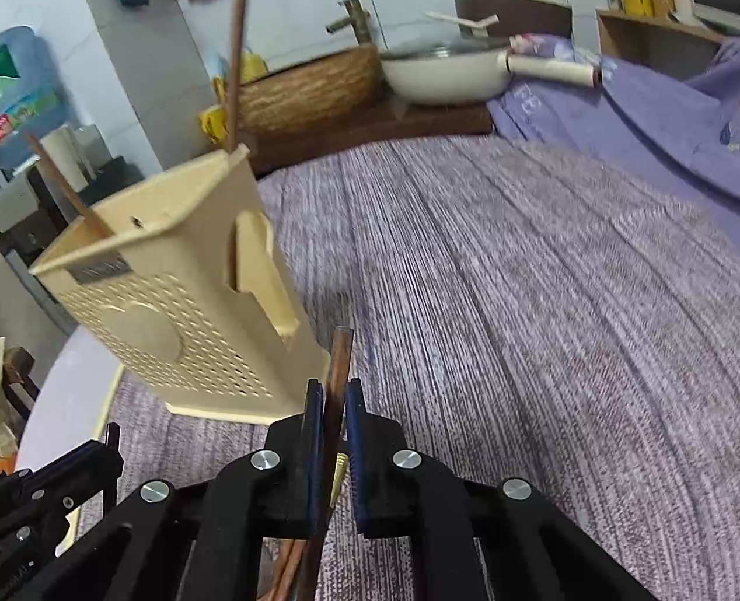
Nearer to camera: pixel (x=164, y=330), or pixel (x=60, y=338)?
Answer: pixel (x=164, y=330)
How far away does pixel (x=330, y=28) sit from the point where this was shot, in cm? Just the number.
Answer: 73
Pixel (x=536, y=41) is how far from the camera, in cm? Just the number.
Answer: 56
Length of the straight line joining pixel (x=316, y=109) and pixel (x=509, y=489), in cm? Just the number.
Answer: 75
